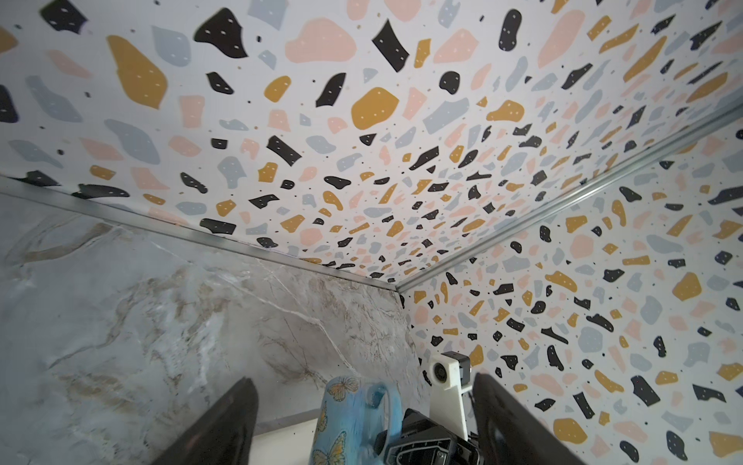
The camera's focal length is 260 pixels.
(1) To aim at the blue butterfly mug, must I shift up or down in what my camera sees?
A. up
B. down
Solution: B.
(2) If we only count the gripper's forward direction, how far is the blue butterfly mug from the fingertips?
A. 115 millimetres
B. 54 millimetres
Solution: A.
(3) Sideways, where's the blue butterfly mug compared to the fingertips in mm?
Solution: 17 millimetres left
